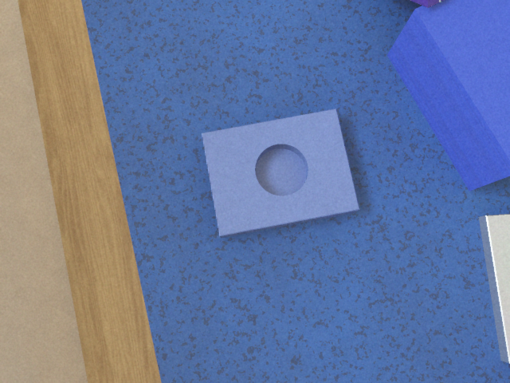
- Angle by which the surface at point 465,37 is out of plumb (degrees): 90
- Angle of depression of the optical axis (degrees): 80
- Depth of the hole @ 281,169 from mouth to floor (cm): 1
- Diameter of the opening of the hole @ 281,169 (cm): 3
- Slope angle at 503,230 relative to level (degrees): 0
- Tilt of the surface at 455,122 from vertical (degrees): 0
